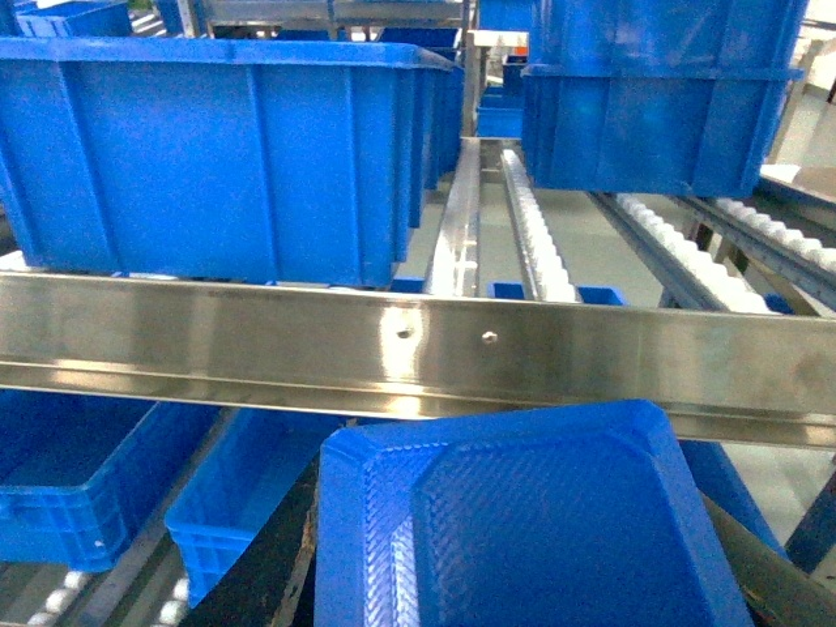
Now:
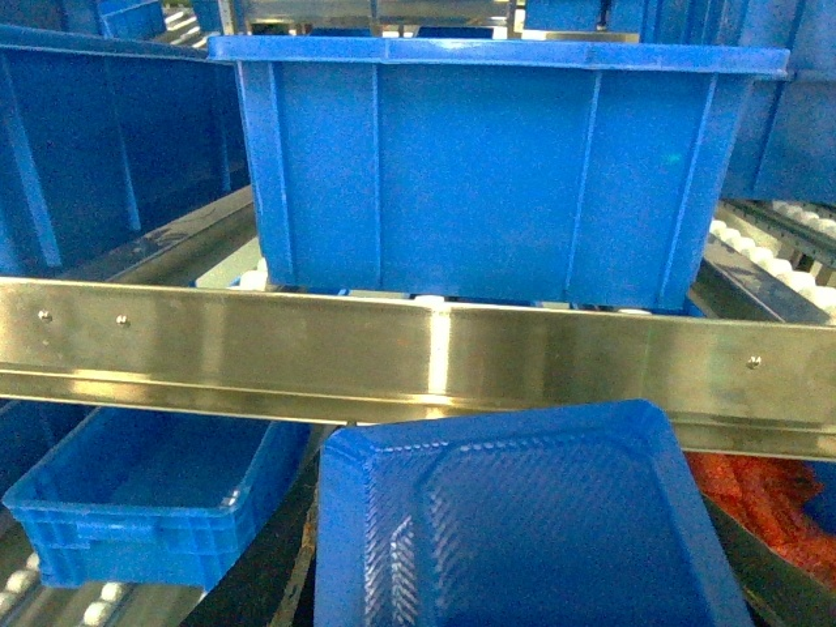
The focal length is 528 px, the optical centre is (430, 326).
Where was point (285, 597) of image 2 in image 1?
on the gripper
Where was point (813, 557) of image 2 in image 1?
hidden
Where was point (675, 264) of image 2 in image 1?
[367, 244]
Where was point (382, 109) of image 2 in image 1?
[75, 101]
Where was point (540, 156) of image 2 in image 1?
[222, 144]
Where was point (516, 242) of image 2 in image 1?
[223, 224]
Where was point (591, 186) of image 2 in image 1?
[273, 171]
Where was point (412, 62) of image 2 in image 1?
[84, 58]
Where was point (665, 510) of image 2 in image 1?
on the gripper
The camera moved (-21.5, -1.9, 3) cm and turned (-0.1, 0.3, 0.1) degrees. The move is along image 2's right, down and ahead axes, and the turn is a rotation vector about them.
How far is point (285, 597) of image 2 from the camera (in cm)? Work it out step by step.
Match in image 1: it moves with the camera, so can't triangulate
Depth: about 6.2 cm
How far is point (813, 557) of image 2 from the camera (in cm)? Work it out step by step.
Match in image 1: hidden, so can't triangulate
Depth: about 71.7 cm
